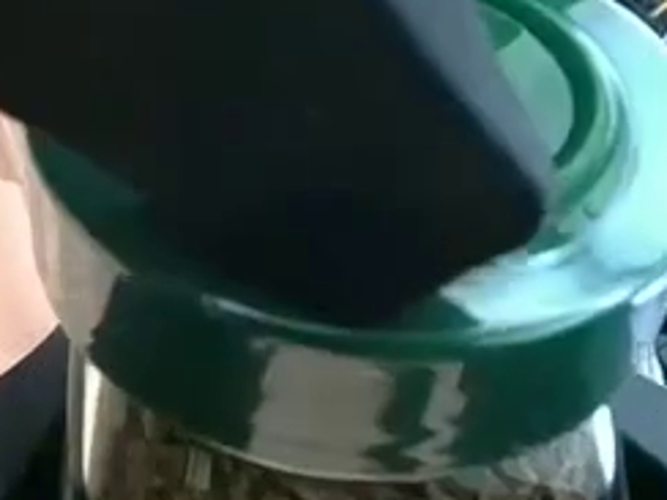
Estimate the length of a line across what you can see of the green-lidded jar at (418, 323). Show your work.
Real size ~ 4.0 cm
Opposite edges: (75, 354), (663, 301)
Size in pixels = sqrt((663 - 75)**2 + (354 - 301)**2) = 590 px
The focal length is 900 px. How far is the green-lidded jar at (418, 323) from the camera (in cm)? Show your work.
Distance = focal length * real size / size in pixels = 900 * 4.0 / 590 = 6.1 cm
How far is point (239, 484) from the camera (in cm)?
6.7
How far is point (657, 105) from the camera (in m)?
0.066
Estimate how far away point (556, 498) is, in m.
0.067
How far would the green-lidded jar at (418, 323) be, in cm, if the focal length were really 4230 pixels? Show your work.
Distance = focal length * real size / size in pixels = 4230 * 4.0 / 590 = 28.7 cm
